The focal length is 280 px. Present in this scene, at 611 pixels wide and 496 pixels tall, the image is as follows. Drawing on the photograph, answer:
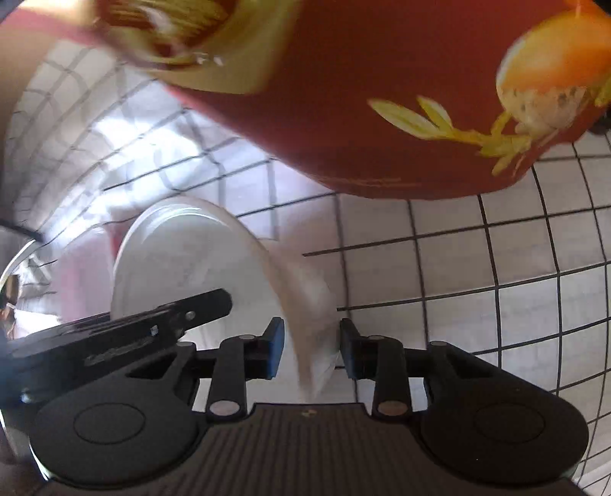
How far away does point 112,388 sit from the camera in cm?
5.3

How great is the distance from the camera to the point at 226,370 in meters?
0.072

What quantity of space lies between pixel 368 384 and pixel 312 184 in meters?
0.138

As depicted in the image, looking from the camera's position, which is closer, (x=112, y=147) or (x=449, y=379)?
(x=449, y=379)

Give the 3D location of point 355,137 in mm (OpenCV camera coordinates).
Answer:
(17, -43, 96)

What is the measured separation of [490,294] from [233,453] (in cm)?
15.8

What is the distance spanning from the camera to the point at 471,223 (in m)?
0.152

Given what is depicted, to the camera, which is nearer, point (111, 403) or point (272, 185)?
point (111, 403)

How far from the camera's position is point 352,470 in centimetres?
3.8

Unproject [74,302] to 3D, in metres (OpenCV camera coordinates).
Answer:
(-0.258, 0.050, 0.231)

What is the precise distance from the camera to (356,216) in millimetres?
180

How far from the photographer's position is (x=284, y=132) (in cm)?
9.6

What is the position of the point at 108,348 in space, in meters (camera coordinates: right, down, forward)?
(-0.083, 0.038, 0.092)

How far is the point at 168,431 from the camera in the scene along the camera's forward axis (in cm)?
4.4

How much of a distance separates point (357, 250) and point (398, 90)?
0.116 meters

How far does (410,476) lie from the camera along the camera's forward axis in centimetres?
3.5

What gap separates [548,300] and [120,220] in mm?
368

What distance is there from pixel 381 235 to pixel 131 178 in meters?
0.221

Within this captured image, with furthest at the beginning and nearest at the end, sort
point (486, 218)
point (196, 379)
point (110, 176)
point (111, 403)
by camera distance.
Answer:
point (110, 176)
point (486, 218)
point (196, 379)
point (111, 403)

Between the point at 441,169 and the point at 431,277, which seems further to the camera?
the point at 431,277

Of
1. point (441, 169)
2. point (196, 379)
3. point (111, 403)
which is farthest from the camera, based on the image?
point (441, 169)

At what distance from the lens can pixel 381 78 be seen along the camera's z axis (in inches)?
2.58

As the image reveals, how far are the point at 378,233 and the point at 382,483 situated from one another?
0.497ft
